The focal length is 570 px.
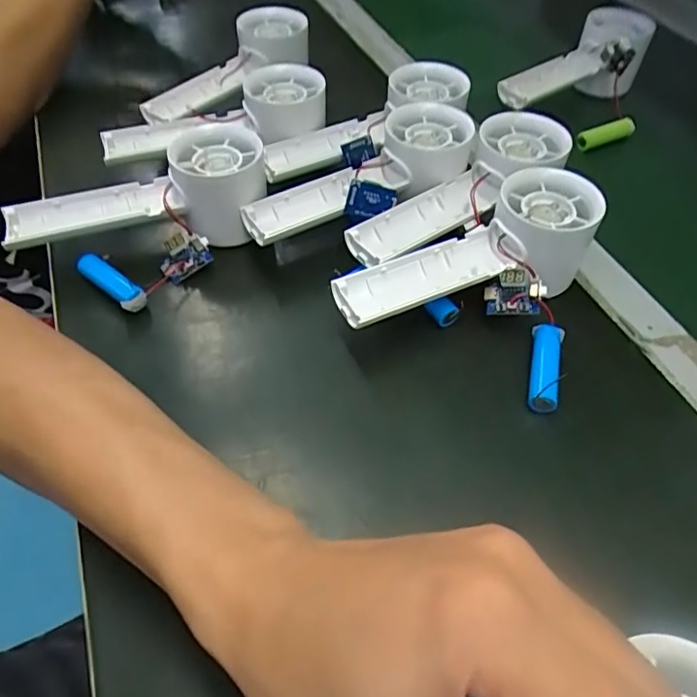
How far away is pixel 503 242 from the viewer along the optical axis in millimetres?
322

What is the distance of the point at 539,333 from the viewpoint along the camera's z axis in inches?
12.32

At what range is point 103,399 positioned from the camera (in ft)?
0.74

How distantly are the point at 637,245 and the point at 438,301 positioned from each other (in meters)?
0.49

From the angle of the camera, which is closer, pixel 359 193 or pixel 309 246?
pixel 359 193

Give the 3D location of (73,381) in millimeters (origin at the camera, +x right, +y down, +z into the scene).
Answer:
(-112, 13, 230)

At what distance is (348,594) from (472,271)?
216 millimetres

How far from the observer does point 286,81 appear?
42.3 cm

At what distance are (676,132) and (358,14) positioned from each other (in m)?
0.37

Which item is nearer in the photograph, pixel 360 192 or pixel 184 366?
pixel 184 366

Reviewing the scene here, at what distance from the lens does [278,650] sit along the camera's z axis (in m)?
0.14

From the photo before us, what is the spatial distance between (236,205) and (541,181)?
0.18 meters

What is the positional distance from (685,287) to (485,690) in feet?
2.42

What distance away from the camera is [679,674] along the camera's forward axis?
0.571ft

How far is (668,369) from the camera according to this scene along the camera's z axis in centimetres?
31.8

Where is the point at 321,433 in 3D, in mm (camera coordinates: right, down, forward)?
(-14, 45, 300)

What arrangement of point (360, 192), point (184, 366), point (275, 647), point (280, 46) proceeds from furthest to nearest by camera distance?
point (280, 46) > point (360, 192) > point (184, 366) > point (275, 647)

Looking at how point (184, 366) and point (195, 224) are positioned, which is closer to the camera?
point (184, 366)

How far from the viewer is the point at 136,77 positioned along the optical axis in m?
0.59

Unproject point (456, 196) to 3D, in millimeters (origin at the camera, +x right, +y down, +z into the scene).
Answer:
(70, -98, 366)

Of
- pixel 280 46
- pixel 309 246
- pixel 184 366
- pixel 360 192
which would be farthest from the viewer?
pixel 280 46

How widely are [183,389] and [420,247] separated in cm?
15.4

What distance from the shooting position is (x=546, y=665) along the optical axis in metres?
0.12
